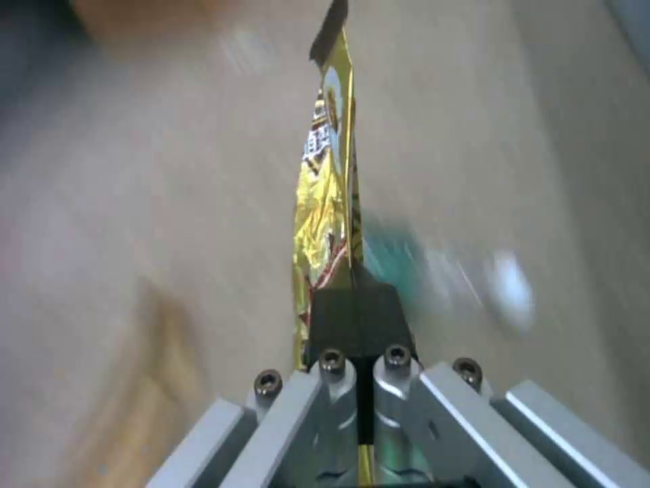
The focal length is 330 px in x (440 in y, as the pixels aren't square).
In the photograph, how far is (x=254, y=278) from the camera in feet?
1.35

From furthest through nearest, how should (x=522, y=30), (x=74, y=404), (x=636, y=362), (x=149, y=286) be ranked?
(x=522, y=30) → (x=149, y=286) → (x=74, y=404) → (x=636, y=362)

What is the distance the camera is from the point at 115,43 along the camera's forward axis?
0.95 m

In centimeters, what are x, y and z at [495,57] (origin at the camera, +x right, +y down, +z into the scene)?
(27.6, -22.0, 53.3)

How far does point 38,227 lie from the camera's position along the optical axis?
591 millimetres

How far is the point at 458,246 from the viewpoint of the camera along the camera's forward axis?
36.6 centimetres

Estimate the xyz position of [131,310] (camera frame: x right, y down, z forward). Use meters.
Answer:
(-0.253, 0.069, 0.432)

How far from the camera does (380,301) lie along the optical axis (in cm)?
11.3

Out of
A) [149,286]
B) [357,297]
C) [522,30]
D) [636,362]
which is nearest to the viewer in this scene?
[357,297]

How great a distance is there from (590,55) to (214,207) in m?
0.57

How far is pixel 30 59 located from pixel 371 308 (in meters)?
1.20

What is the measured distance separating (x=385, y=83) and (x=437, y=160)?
0.18 m

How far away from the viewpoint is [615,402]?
25.7 centimetres

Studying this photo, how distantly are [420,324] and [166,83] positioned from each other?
74.2 centimetres

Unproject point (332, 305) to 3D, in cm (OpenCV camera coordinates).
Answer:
(0.3, 1.6, 11.3)

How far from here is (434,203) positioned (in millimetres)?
405

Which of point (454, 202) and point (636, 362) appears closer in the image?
point (636, 362)

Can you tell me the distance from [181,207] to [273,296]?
9.09 inches

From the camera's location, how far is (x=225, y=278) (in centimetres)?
42.2

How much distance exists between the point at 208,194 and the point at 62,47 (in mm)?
862

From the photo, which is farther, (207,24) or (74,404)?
(207,24)

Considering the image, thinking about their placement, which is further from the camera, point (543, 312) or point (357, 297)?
point (543, 312)

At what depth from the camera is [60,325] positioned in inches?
17.62
